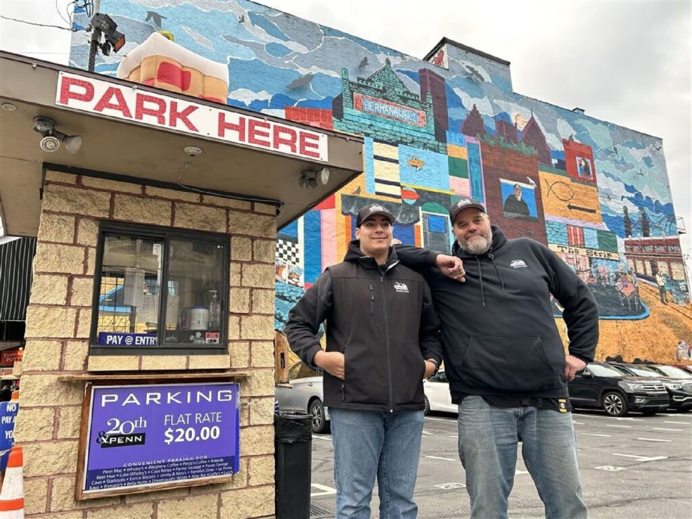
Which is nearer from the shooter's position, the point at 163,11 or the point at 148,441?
the point at 148,441

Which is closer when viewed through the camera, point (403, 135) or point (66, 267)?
point (66, 267)

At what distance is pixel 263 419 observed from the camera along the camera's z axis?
460cm

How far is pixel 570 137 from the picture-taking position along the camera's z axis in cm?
2614

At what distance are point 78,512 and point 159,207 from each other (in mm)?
2485

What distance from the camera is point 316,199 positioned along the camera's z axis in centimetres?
512

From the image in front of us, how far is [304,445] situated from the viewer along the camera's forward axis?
15.3 ft

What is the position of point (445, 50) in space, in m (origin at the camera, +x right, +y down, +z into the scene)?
(4.49, -9.43, 22.73)

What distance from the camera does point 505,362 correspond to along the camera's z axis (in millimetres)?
2609

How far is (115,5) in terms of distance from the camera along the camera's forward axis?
15.0 m

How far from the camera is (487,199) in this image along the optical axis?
21812 mm

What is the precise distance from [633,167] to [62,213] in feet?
102

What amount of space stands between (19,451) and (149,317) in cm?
132

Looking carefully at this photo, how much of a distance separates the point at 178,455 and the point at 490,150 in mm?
21070

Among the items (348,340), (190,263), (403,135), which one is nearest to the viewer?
(348,340)

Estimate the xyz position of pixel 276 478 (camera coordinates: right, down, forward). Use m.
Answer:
(-0.63, 1.98, 4.55)

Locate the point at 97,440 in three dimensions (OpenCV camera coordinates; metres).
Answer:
(-1.89, 1.38, 3.84)

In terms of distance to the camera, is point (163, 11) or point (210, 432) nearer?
point (210, 432)

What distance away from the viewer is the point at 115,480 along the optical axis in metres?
3.87

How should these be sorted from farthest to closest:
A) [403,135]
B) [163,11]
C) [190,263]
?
[403,135] > [163,11] > [190,263]

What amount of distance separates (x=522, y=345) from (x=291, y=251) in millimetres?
14079

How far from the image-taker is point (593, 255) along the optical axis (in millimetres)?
25016

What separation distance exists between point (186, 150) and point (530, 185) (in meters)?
22.1
